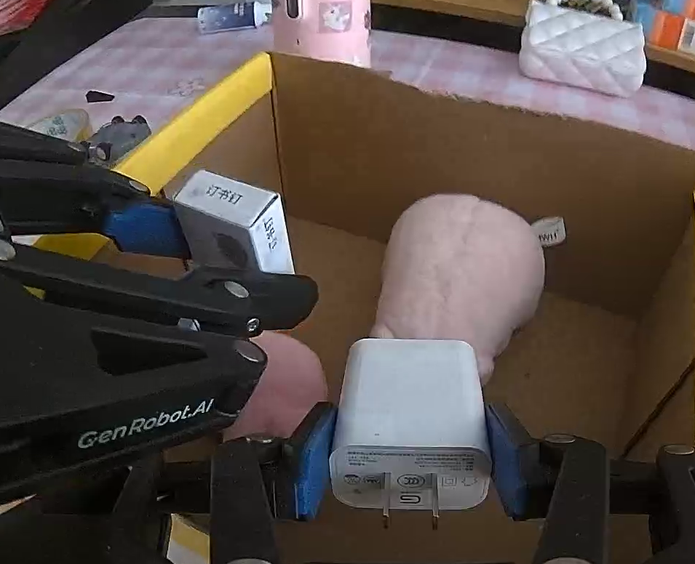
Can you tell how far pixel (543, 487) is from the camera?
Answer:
3.5in
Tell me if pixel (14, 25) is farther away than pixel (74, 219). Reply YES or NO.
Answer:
YES
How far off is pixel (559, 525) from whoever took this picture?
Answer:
2.5in
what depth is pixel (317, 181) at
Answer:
12.7in
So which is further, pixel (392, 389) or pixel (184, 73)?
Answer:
pixel (184, 73)
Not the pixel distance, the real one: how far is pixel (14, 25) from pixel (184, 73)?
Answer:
13.4in
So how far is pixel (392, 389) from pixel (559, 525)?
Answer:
3.0in
